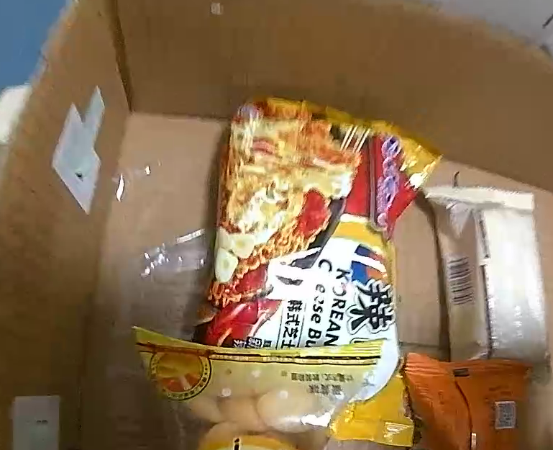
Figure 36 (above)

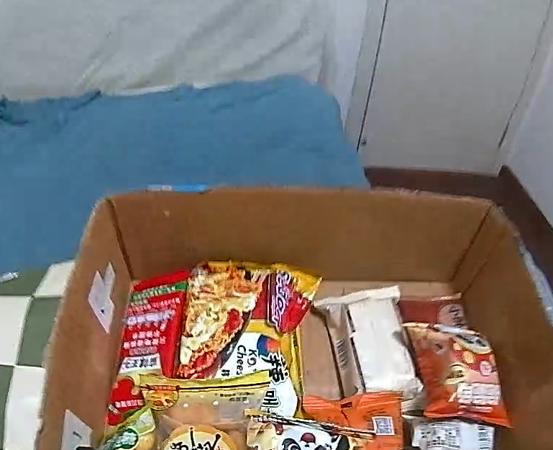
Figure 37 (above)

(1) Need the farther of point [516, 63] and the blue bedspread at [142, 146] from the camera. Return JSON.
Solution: {"result": "point [516, 63]"}
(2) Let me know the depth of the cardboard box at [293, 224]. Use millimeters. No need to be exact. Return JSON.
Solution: {"result_mm": 367}
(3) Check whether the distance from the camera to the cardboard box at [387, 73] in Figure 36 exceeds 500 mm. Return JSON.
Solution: {"result": false}
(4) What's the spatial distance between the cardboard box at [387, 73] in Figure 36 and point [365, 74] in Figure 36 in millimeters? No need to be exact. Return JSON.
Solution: {"result_mm": 11}
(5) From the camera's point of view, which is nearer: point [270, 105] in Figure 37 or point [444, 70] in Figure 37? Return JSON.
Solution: {"result": "point [270, 105] in Figure 37"}
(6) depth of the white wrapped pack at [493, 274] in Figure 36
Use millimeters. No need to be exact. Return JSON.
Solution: {"result_mm": 215}
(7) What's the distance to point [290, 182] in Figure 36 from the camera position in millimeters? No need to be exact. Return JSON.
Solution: {"result_mm": 202}
